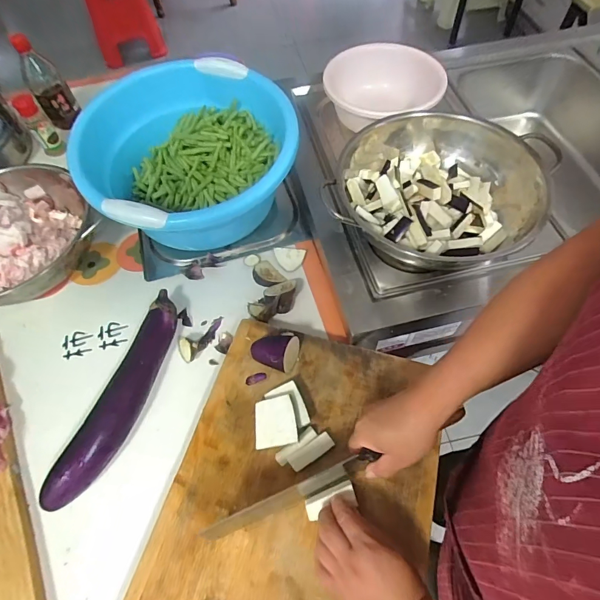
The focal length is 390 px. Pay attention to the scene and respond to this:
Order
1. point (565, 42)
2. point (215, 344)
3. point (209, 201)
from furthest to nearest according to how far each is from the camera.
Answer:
point (565, 42)
point (209, 201)
point (215, 344)

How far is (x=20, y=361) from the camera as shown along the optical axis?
638mm

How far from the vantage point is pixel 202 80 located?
72.6 centimetres

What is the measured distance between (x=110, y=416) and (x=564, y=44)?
1.360m

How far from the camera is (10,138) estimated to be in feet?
2.741

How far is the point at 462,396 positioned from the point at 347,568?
216 mm

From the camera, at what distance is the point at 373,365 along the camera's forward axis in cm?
58.0

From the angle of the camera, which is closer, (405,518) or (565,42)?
(405,518)

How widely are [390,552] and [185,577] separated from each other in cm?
24.3

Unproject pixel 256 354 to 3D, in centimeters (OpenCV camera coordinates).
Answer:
(-6.3, 7.9, 56.4)

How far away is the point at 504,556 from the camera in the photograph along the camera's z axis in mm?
215

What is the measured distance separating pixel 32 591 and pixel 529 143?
986 mm

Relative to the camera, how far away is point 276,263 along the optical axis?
723mm

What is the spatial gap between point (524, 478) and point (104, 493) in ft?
1.755

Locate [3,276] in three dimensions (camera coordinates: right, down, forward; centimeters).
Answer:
(-50.8, -4.1, 66.8)

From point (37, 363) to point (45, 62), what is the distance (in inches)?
25.80

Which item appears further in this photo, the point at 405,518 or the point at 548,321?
the point at 405,518

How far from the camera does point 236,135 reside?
2.408 feet

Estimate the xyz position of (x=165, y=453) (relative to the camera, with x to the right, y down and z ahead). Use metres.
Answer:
(-0.197, 0.224, 0.569)

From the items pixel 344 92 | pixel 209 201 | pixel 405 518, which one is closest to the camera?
pixel 405 518

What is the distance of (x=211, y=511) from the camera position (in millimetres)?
490

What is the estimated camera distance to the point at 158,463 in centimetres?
56.4
